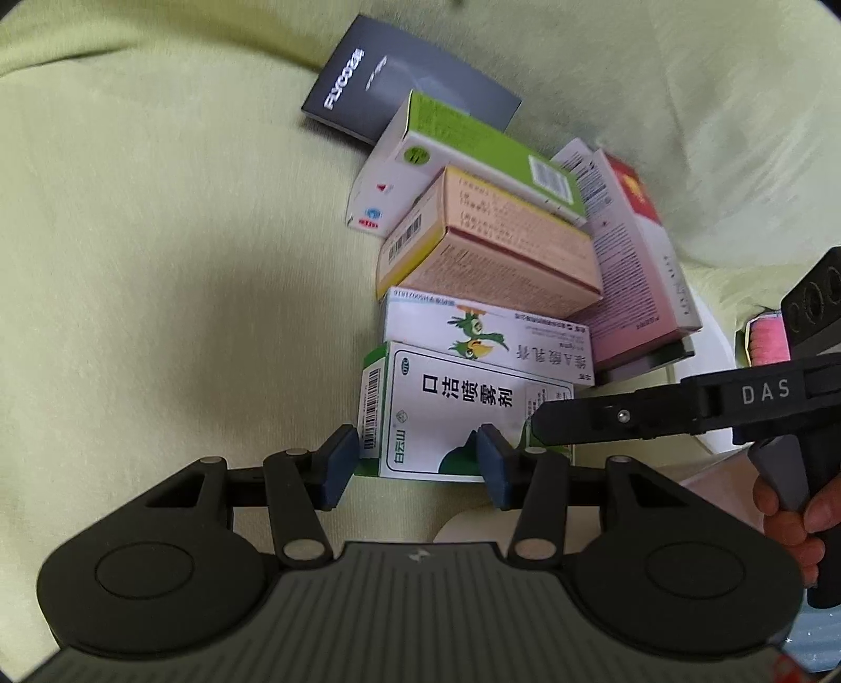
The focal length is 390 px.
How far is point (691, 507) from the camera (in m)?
0.063
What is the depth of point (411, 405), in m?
0.165
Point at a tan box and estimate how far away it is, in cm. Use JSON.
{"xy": [468, 240], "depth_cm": 16.3}
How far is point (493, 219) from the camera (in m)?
0.174
